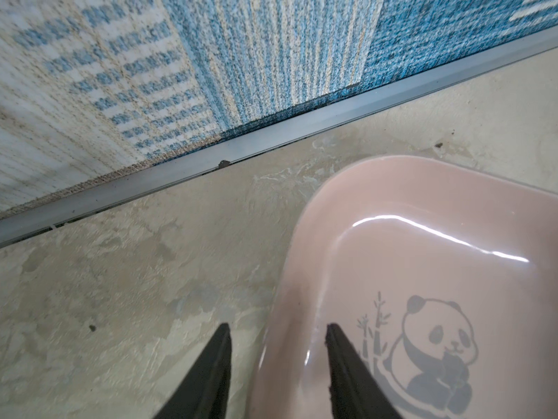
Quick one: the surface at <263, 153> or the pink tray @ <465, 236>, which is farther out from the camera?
The more distant is the surface at <263, 153>.
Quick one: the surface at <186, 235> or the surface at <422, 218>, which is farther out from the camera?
The more distant is the surface at <186, 235>.
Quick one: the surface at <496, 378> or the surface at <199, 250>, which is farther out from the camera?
The more distant is the surface at <199, 250>.
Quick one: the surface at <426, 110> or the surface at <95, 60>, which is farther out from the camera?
The more distant is the surface at <426, 110>.
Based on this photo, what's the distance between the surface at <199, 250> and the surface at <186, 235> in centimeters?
Around 1.4 cm, point to point.
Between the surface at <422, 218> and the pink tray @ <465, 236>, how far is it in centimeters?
Close to 2.4 cm.
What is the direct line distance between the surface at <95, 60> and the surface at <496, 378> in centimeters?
25.6 cm or so.
